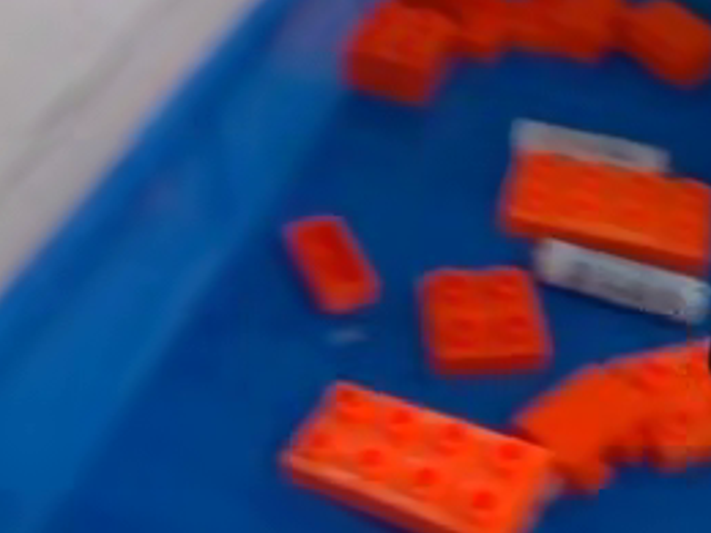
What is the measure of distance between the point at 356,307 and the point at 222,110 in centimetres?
7.1

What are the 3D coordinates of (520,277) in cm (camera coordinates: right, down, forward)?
(4.7, 0.3, 31.7)

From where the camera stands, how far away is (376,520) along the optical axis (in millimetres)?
276

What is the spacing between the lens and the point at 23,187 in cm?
36.0

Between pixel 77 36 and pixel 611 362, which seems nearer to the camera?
pixel 611 362

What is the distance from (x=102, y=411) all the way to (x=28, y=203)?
0.323ft

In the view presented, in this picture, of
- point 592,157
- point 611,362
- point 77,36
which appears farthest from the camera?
point 77,36

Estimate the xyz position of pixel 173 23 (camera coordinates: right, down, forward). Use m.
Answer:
(-0.073, -0.097, 0.423)

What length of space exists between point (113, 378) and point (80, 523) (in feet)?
0.136

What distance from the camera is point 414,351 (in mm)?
312

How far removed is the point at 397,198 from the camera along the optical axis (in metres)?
0.354

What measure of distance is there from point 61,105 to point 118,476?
166mm

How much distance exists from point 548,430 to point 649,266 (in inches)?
2.96

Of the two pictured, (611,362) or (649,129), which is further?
(649,129)

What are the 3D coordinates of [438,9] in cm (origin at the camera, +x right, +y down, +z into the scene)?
(3.0, -9.5, 40.2)

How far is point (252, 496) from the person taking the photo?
0.279 metres

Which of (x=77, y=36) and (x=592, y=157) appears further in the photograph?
(x=77, y=36)

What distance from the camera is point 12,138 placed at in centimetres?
37.8

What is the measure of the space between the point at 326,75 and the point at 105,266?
134 mm

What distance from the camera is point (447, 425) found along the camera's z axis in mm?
279

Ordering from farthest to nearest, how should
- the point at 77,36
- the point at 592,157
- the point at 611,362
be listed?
1. the point at 77,36
2. the point at 592,157
3. the point at 611,362

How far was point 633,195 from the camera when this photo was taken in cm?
34.1

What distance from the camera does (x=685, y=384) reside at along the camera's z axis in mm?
295
